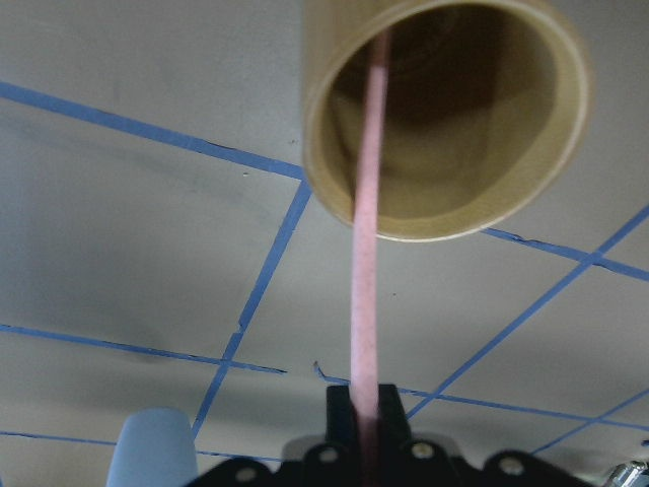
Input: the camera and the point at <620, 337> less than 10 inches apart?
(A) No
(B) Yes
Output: A
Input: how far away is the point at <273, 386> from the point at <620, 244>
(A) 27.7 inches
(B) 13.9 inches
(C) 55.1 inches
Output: B
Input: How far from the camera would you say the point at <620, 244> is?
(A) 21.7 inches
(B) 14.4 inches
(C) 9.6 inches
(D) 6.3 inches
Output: B
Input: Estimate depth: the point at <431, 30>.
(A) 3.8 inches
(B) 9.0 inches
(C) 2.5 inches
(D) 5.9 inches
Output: B
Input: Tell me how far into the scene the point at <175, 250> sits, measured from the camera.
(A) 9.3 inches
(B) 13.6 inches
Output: B
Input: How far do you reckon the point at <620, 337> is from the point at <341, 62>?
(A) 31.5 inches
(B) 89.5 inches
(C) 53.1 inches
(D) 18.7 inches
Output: D
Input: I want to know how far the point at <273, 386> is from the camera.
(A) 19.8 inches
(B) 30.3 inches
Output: A
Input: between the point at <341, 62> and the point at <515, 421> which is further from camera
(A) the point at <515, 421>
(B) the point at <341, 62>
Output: A
